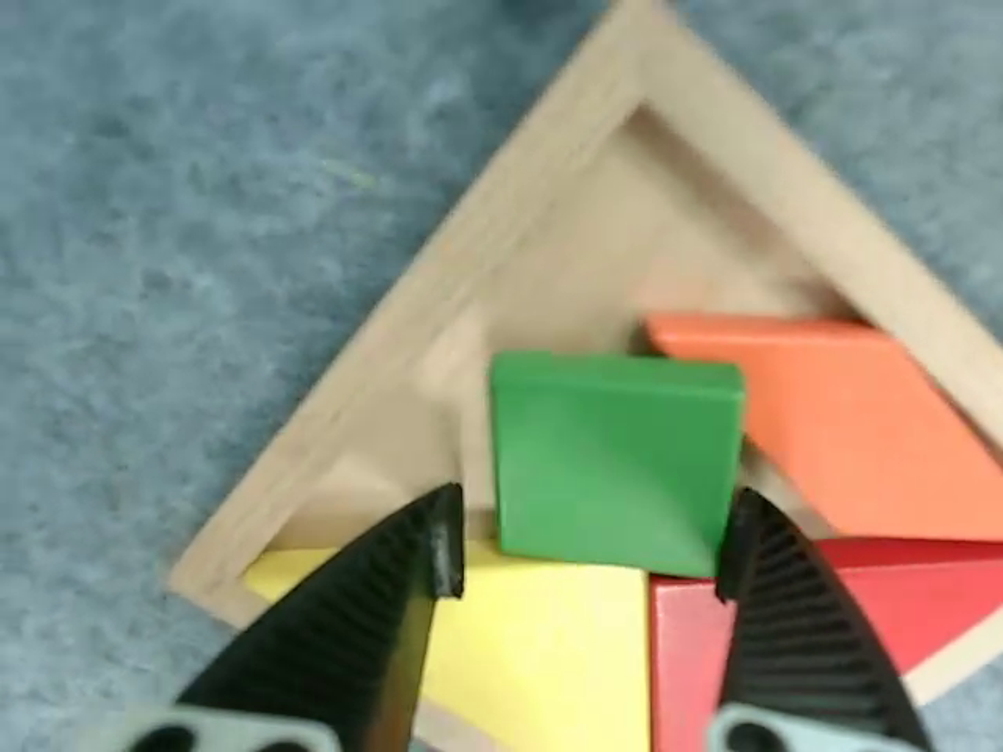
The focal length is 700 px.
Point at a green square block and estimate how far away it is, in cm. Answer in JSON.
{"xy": [610, 447], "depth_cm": 10.9}
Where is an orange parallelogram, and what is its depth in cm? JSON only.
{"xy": [847, 415], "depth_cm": 10.8}
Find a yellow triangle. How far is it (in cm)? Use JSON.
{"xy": [532, 643], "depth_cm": 12.8}
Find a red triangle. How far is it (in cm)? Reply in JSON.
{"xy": [906, 605], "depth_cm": 12.2}
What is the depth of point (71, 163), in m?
0.104
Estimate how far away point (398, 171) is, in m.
0.103
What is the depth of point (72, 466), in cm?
12.4
